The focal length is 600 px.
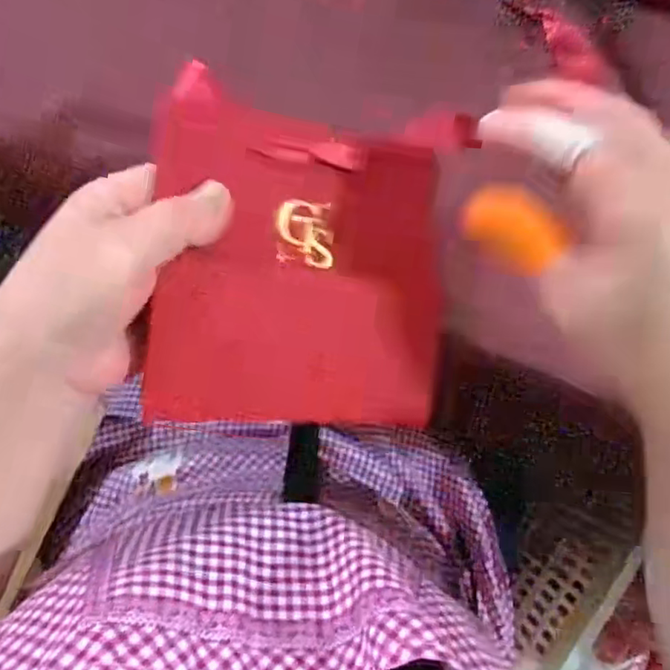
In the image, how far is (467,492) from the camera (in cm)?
49.9

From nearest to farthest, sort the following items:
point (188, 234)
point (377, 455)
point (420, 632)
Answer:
point (420, 632) < point (188, 234) < point (377, 455)

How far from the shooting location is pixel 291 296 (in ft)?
0.939

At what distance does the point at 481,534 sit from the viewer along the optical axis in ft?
1.602

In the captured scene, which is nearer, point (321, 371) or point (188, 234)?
point (188, 234)

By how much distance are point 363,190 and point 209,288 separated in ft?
0.290

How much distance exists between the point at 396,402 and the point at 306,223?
10.0 centimetres

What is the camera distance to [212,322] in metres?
0.270

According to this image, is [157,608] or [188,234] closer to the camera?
[157,608]

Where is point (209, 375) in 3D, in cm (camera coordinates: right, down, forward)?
(-5.7, 1.9, 27.3)

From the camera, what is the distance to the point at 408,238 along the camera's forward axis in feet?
0.959

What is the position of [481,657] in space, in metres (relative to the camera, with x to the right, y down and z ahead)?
(0.061, 0.133, 0.246)

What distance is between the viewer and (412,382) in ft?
0.989

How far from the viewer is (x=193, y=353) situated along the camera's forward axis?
26.7 cm

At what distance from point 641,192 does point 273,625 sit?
0.223 metres

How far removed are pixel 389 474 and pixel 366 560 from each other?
0.253m

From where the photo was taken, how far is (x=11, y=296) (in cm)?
22.9

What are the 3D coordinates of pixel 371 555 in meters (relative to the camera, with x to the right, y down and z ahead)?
(0.016, 0.096, 0.260)

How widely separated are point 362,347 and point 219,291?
0.077 metres

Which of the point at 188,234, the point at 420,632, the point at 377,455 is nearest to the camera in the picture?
the point at 420,632

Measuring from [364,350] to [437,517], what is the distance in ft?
0.807

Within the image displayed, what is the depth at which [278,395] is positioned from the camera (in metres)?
0.291

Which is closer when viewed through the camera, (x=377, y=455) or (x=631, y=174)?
(x=631, y=174)
